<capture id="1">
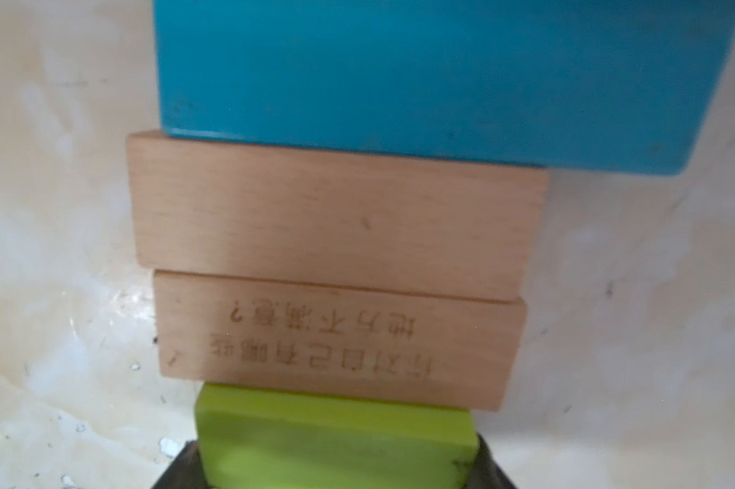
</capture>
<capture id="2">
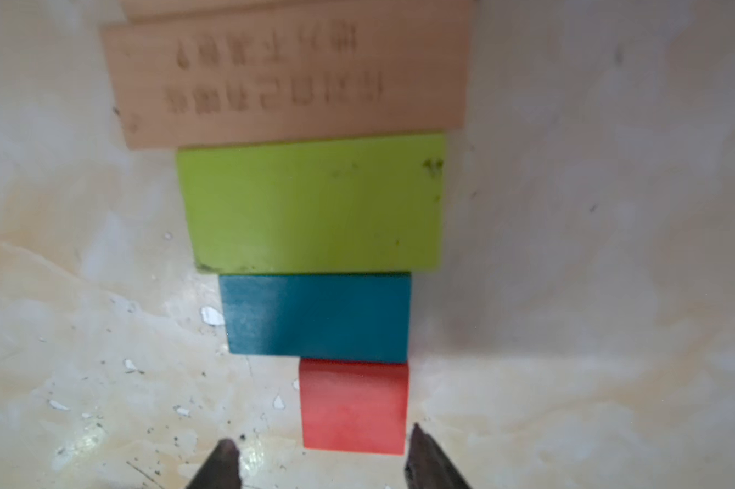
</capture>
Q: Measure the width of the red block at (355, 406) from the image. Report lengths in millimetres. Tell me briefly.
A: Roughly 30mm.
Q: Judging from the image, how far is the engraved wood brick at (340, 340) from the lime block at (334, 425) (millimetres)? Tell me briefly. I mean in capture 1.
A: Approximately 18mm.
